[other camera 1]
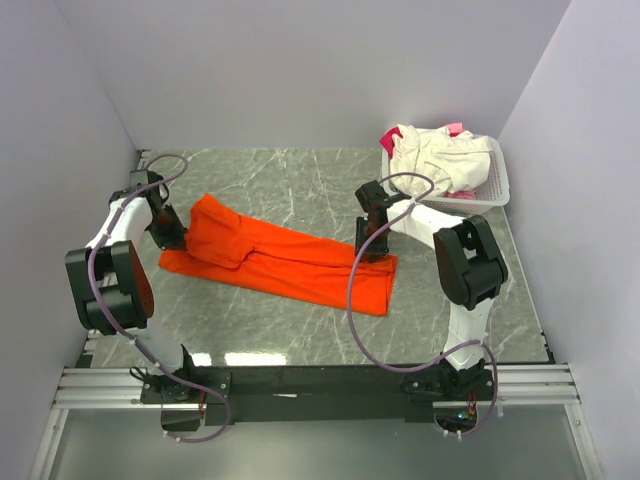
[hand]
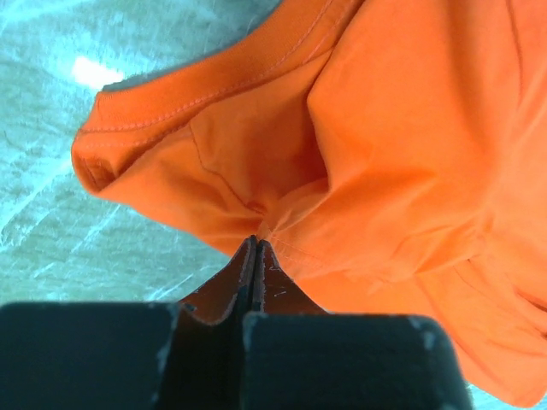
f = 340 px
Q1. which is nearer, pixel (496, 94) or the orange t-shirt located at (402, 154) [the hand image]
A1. pixel (496, 94)

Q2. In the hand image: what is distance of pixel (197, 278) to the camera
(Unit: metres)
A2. approx. 0.240 m

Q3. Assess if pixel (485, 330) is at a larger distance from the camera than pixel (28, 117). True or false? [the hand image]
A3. true

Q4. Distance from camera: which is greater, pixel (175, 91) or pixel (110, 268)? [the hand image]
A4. pixel (110, 268)

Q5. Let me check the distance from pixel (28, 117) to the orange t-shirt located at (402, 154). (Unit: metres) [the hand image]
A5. approx. 0.193 m

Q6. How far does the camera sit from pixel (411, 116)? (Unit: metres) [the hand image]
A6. approx. 0.175 m

